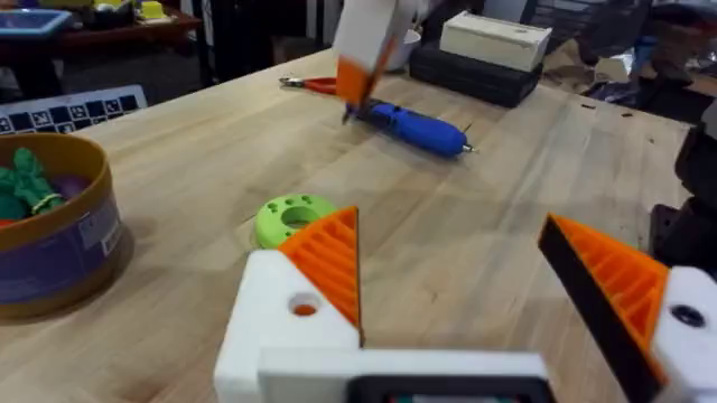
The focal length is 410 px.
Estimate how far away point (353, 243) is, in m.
0.17
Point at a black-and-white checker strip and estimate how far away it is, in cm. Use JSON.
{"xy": [63, 113], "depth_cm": 135.7}
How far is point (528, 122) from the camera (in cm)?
71.9
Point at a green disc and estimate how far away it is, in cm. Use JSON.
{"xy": [292, 211], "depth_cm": 43.5}
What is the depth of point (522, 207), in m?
0.50
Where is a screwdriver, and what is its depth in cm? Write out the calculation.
Pixel: (419, 129)
Opposite edges: (406, 142), (416, 113)
Span in the image = sqrt((416 - 406)^2 + (142 - 113)^2) = 31 px
True span: about 4.3 cm
Depth = focal length * true span / span in the image = 410 * 4.3 / 31 = 56.9 cm
